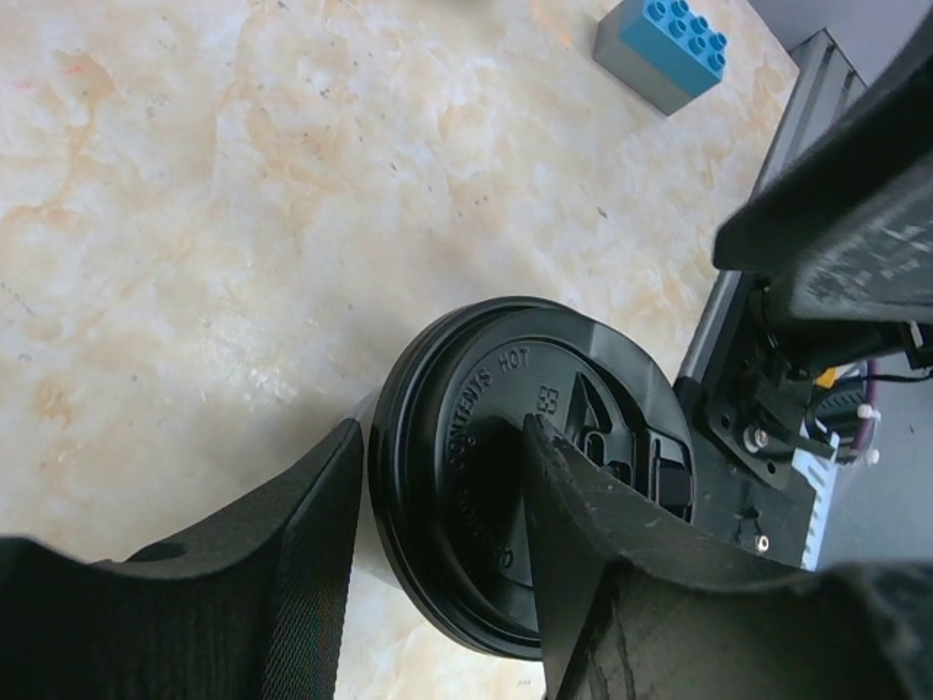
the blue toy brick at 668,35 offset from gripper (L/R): Right: 12.4 cm.
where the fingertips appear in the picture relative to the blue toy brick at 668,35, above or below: Below.
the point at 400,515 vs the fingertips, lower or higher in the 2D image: Lower.
